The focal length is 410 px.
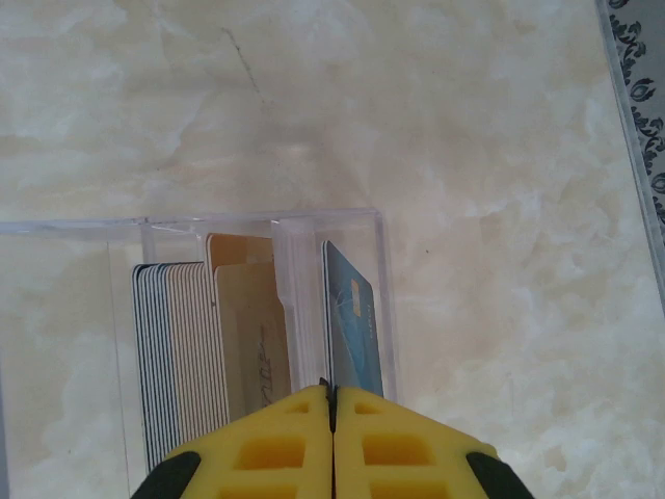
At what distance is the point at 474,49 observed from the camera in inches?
7.40

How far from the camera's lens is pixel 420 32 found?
182 millimetres

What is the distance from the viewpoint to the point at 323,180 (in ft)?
0.56

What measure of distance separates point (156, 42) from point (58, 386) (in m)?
0.13

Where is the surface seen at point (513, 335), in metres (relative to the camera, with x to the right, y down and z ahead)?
(0.084, 0.037, 0.188)

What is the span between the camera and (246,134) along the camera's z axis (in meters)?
0.16

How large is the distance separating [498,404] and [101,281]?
175mm

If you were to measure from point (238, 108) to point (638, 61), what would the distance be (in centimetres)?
25.2

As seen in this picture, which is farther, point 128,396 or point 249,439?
point 128,396

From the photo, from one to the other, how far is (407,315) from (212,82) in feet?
0.41

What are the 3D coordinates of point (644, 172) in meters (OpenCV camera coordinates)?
(0.204, -0.054, 0.264)

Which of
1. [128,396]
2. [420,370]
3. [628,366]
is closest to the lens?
[128,396]

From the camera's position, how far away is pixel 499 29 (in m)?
0.19

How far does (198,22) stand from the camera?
0.16 m

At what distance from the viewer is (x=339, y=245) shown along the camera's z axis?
171 mm

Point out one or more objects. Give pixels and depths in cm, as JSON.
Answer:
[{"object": "desk", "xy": [499, 125], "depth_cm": 18.9}, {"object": "card holder", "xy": [302, 222], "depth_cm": 16.8}, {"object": "patterned wall", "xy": [634, 94], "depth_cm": 25.8}]

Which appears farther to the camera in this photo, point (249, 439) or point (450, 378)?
point (450, 378)

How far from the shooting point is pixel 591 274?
0.650 feet
